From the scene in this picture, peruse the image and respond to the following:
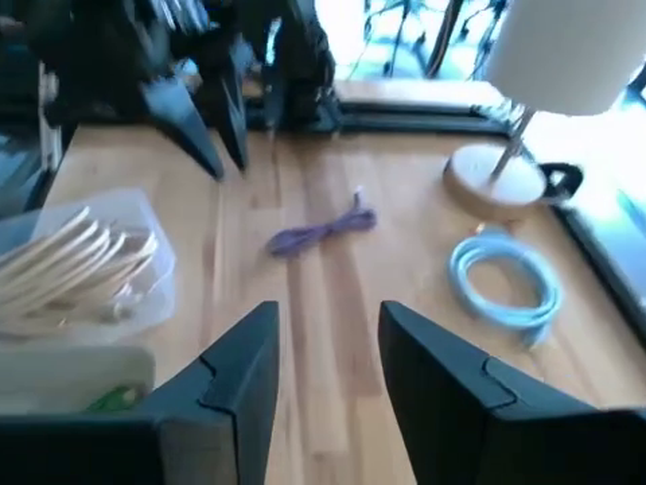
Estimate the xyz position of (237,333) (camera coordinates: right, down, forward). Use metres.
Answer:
(-0.017, 0.018, 0.085)

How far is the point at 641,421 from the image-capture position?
3.8 centimetres

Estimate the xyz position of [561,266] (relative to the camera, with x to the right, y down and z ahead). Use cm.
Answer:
(32.1, 3.2, 60.6)

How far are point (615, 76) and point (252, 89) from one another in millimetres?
551

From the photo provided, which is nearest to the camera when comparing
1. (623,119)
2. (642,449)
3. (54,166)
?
(642,449)

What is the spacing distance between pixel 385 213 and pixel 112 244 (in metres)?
0.374

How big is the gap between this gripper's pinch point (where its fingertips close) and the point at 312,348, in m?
0.377

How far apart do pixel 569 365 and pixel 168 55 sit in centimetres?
51.1

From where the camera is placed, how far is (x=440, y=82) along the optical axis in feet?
2.934

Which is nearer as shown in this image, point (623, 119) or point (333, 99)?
point (333, 99)

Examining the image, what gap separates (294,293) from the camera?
51.7 cm

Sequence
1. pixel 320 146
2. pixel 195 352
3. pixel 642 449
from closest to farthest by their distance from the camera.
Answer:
pixel 642 449, pixel 195 352, pixel 320 146

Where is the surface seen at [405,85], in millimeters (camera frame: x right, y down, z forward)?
(162, -309, 869)

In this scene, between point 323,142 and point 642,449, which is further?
point 323,142

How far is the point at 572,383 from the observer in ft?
1.603

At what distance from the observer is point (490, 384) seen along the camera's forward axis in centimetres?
6.7

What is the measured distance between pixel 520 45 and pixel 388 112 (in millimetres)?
309

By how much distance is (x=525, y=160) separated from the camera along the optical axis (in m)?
0.700

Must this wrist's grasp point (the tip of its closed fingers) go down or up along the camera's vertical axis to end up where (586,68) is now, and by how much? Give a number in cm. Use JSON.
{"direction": "up", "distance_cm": 20.4}

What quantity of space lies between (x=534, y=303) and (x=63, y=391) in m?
0.534

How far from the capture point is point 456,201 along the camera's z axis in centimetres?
66.6

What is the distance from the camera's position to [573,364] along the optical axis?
0.504 meters

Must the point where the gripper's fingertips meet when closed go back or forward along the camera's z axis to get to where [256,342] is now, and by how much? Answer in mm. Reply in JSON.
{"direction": "back", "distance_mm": 30}

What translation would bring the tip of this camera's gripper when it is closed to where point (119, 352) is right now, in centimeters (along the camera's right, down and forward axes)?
(-17.7, 7.5, 24.8)

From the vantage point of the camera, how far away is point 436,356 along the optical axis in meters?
0.076

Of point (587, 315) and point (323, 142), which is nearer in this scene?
point (587, 315)
